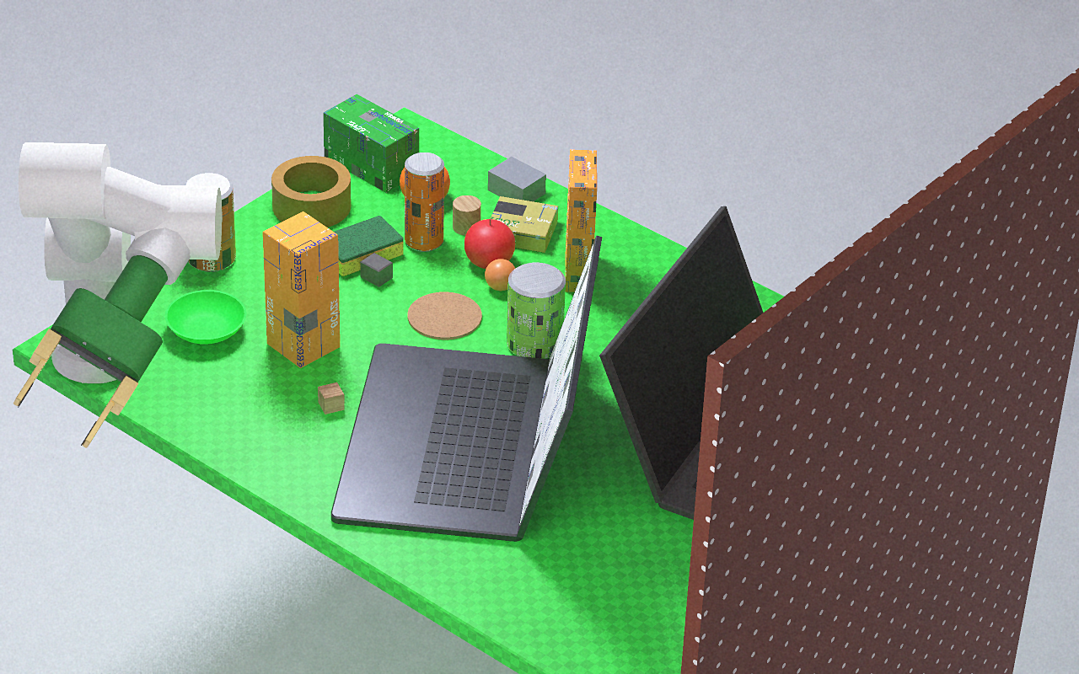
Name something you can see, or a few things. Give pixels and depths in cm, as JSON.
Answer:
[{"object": "sponge", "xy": [367, 243], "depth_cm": 382.1}, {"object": "ball", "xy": [498, 274], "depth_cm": 376.7}]

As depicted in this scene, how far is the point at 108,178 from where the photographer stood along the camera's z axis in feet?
10.96

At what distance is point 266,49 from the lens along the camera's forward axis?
553.3cm

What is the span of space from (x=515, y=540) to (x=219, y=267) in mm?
661

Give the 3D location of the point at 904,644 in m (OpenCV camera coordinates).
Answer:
(0.452, 0.381, 3.501)

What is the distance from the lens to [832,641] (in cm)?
330.6

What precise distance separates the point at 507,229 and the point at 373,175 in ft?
0.85

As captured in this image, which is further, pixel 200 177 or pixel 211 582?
pixel 211 582

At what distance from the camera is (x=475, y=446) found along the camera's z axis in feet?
11.56

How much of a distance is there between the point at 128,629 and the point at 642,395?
1.17 m

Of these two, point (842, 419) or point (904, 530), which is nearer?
point (842, 419)

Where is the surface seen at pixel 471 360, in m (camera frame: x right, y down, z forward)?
(-0.088, 0.030, 3.658)

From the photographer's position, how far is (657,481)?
3448mm

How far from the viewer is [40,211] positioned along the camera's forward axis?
3324mm

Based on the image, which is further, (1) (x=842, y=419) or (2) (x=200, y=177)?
(2) (x=200, y=177)

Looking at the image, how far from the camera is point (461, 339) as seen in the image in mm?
3710

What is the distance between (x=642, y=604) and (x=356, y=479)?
39.8cm

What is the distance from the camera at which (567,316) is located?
3584 mm
